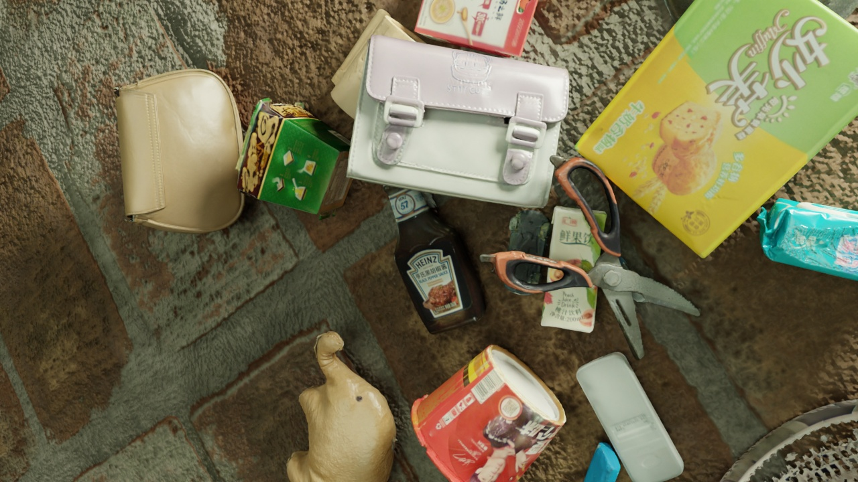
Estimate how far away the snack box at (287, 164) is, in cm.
72.6
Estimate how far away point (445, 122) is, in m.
0.558
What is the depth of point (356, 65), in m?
0.649
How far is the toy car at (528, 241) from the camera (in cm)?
65.4
